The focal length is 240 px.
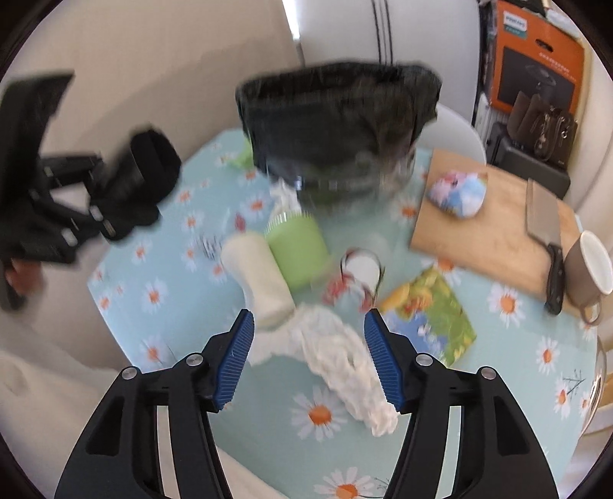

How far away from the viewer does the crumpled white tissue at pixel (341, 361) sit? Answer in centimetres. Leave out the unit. 20.9
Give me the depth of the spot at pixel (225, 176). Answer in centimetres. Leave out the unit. 46.6
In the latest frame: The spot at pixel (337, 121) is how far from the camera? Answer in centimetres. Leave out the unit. 18.4
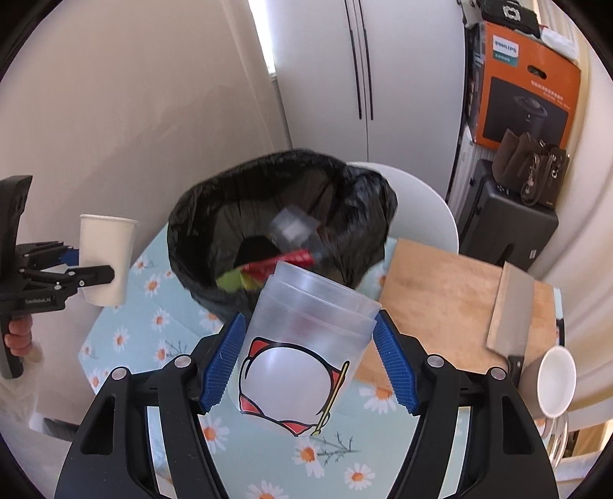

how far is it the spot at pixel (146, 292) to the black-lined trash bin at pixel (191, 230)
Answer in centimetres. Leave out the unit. 28.5
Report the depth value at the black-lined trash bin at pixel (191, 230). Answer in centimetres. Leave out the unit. 29.2
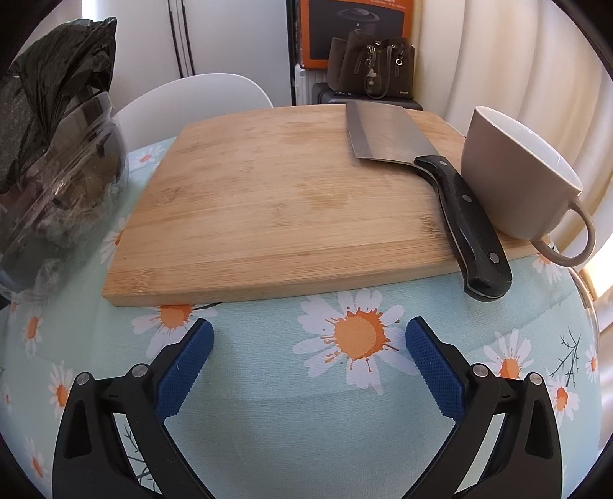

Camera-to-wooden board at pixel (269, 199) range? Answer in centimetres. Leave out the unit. 14.8
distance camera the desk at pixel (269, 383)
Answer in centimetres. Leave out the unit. 9.9
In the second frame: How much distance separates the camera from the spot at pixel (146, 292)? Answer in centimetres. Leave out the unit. 44.5
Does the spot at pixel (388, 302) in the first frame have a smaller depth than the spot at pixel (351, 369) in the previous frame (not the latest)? No.
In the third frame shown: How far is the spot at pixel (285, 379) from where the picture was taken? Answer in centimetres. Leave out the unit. 10.1
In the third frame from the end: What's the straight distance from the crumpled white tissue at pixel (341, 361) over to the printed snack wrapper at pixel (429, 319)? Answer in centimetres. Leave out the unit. 9.5
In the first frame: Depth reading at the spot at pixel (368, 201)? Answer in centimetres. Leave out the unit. 29.8
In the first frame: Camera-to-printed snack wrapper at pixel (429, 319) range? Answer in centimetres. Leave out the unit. 20.2
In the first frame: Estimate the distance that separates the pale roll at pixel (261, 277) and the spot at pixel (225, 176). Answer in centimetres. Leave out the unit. 32.6
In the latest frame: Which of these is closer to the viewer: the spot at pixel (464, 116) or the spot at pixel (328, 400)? spot at pixel (328, 400)
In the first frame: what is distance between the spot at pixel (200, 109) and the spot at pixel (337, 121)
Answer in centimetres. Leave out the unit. 59.9
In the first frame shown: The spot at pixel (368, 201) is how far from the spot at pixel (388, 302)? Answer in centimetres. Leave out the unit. 13.9
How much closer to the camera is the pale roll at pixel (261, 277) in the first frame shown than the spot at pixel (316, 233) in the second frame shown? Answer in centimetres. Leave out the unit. 10.3
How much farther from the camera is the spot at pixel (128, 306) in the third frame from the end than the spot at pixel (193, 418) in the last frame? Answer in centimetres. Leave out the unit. 23.6
